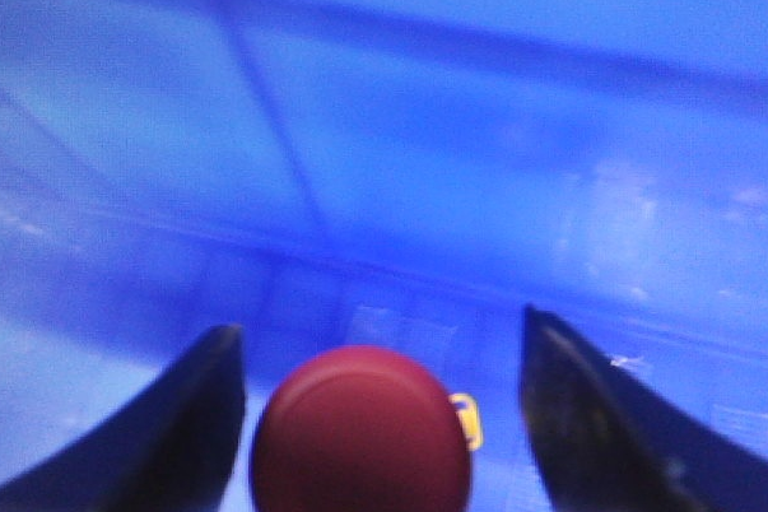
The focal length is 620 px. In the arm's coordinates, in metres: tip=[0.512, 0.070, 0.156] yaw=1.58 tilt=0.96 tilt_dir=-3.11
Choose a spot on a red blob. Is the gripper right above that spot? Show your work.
Red blob: at (361, 437)
Spot straight below the gripper: (381, 365)
Offset right in the picture ≈ -0.003 m
Offset up in the picture ≈ -0.015 m
Picture right, in the arm's axes = (cos(yaw), sin(yaw)) = (cos(1.58), sin(1.58)) = (-0.009, 1.000)
Picture up, in the arm's axes = (-sin(yaw), cos(yaw)) = (-1.000, -0.009)
Move = offset right · picture right + offset up · picture up = -0.003 · (-0.009, 1.000) + (-0.015) · (-1.000, -0.009) = (0.015, -0.003) m
New position = tip + move = (0.512, 0.070) + (0.015, -0.003) = (0.527, 0.067) m
Length of the move = √(0.015² + (-0.003)²) = 0.015 m
Lined up (within 0.02 m)? 0.015 < 0.02, so yes
